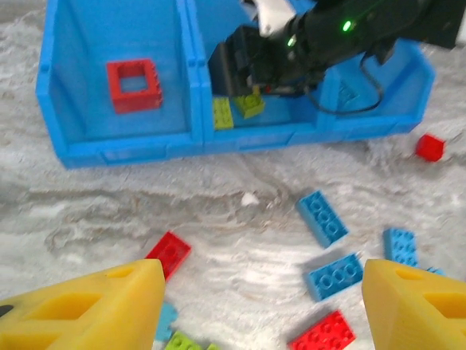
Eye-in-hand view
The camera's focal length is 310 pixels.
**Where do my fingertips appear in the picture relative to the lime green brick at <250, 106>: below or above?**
below

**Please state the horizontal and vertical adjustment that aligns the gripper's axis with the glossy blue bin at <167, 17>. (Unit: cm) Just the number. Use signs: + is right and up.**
(-13.8, 6.3)

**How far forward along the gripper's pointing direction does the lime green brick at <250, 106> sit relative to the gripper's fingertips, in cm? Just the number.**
35.8

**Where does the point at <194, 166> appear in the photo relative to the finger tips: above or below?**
above

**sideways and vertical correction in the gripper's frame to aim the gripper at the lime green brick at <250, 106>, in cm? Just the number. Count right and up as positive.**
(-1.7, -5.1)

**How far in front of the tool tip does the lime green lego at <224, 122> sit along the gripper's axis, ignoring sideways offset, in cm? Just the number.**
32.4

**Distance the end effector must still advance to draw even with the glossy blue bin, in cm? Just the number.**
42.2

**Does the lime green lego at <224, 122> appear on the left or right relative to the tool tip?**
left

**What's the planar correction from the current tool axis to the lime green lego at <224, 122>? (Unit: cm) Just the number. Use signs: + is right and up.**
(-5.1, -6.3)

